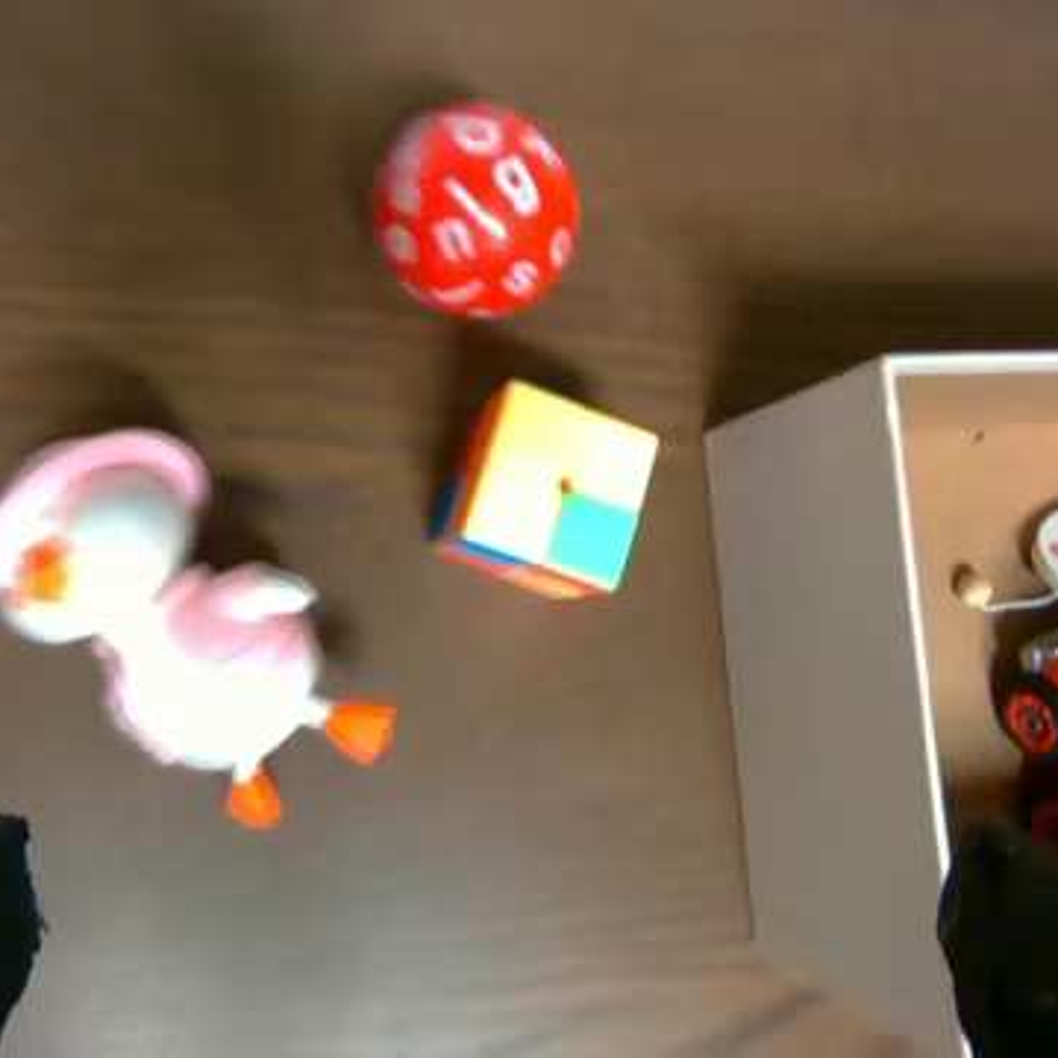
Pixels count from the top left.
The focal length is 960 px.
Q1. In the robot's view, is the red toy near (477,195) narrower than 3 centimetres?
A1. nope

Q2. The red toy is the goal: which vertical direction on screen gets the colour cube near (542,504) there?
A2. up

